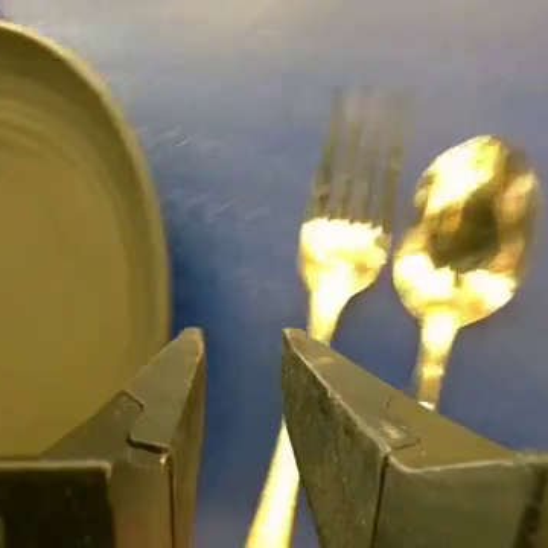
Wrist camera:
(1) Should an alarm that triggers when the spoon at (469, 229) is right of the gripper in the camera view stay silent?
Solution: no
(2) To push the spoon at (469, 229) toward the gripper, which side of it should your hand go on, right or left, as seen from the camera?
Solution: right
